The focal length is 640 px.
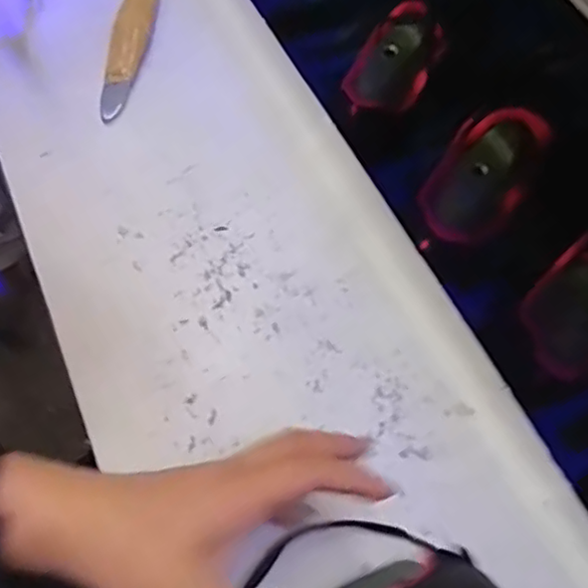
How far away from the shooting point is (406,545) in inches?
15.76

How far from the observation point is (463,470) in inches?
16.93

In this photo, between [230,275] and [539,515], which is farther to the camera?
[230,275]

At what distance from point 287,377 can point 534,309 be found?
19.5 cm

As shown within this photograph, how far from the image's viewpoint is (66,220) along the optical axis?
1.526 ft

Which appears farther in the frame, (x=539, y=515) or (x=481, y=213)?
(x=481, y=213)

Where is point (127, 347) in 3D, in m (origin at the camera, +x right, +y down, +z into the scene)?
(-0.113, 0.036, 0.427)

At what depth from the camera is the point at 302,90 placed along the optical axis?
22.13 inches

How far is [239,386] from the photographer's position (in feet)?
1.421

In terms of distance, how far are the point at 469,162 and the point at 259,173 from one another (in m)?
0.166

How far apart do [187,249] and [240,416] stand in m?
0.131

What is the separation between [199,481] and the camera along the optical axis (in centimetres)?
31.5

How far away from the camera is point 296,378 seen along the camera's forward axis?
0.442m

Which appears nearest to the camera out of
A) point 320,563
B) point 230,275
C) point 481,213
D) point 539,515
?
point 320,563

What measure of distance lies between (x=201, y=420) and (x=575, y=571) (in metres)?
0.243

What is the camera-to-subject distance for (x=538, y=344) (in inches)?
18.96

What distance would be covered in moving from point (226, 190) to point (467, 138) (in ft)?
0.661

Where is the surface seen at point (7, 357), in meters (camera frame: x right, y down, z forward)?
(-0.554, 0.122, 1.198)

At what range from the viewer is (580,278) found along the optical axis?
486 millimetres

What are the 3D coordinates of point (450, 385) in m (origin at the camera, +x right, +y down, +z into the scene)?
(0.104, 0.061, 0.453)

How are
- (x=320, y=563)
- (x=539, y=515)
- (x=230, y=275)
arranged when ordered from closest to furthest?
1. (x=320, y=563)
2. (x=539, y=515)
3. (x=230, y=275)

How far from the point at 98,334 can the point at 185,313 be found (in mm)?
63

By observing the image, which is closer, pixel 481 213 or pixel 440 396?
pixel 440 396
